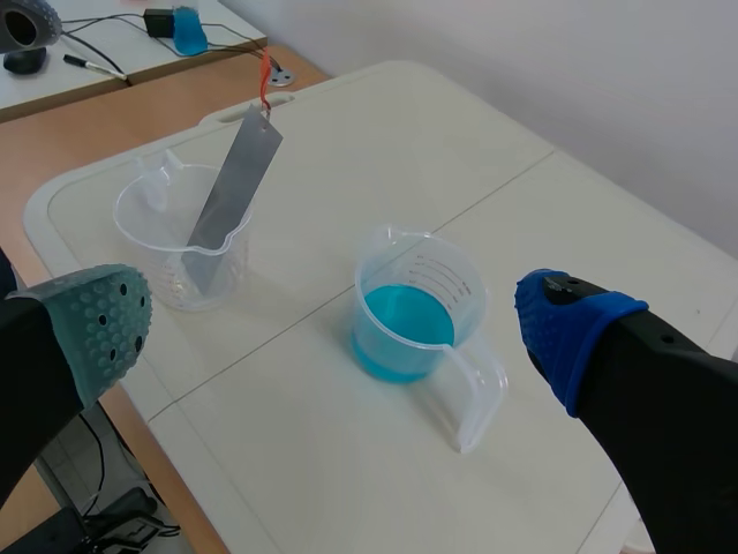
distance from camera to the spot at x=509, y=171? Roughly 0.526 m
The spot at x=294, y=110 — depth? Roughly 0.538 m
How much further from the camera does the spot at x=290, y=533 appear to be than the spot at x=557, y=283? Roughly 0.177 m
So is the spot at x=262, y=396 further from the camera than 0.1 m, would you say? Yes
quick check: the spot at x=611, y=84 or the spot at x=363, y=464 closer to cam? The spot at x=363, y=464
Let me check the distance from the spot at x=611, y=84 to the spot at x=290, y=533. Roughly 0.658 m
